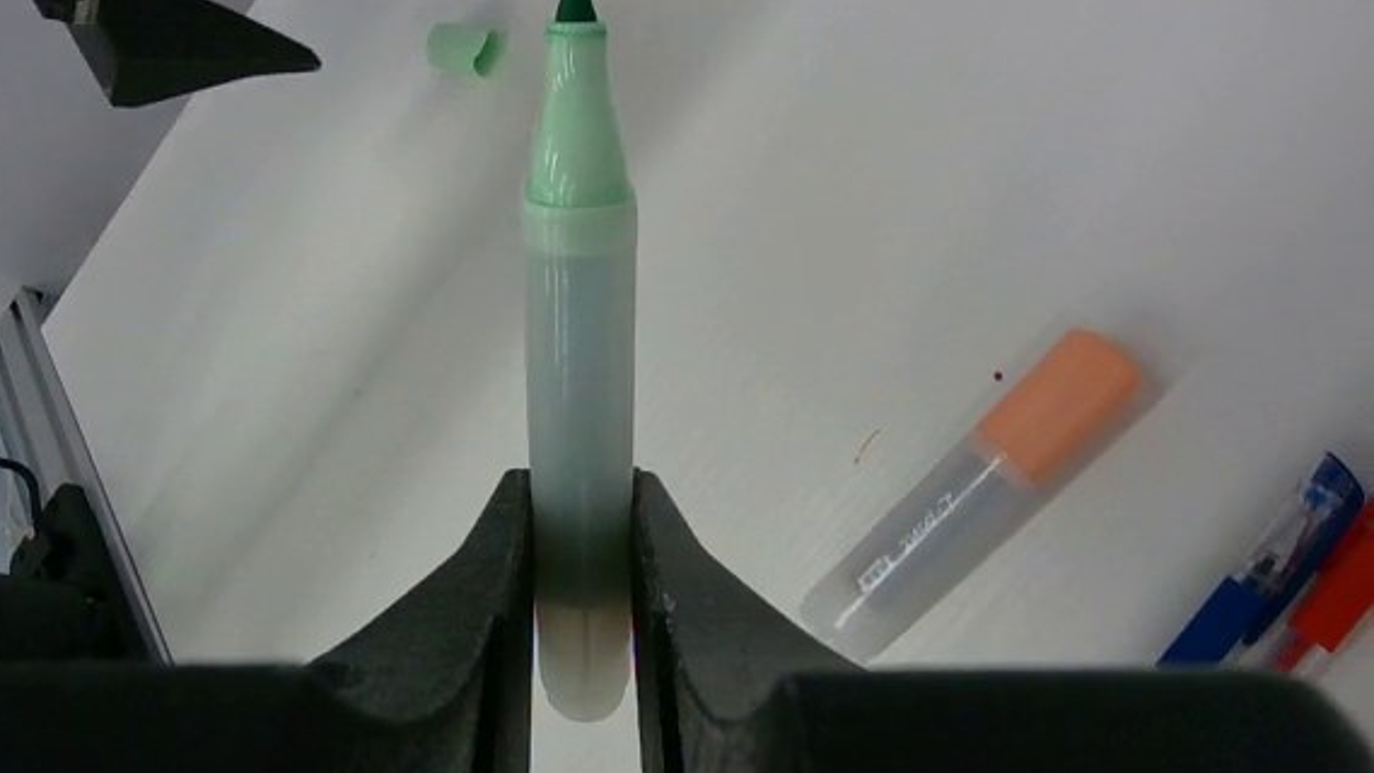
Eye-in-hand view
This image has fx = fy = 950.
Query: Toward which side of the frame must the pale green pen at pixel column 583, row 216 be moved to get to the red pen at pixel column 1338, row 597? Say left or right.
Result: Right
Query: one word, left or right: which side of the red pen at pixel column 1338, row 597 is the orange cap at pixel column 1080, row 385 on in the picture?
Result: Left
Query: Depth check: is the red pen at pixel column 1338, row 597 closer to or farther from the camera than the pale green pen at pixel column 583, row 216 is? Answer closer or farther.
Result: Farther
